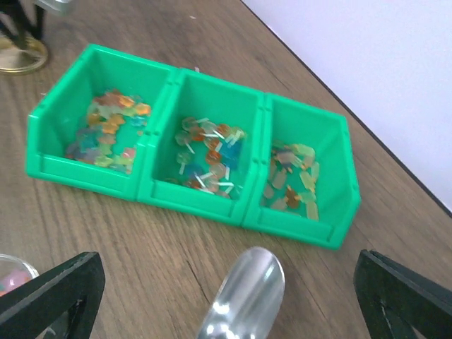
- What's the distance to the shiny silver metal scoop at x=244, y=310 from the camera position?
- 256 mm
- In which lateral direction, left or right, does the bright green plastic three-compartment bin at x=178, y=93 sit relative to the gripper?
- Left
- To center the shiny silver metal scoop at x=244, y=310 on the gripper's axis, what sideways and vertical motion is required?
- Right: 15 mm, then down: 157 mm
- I need the approach-axis distance from the fingertips to the bright green plastic three-compartment bin at x=178, y=93.
- 275 mm
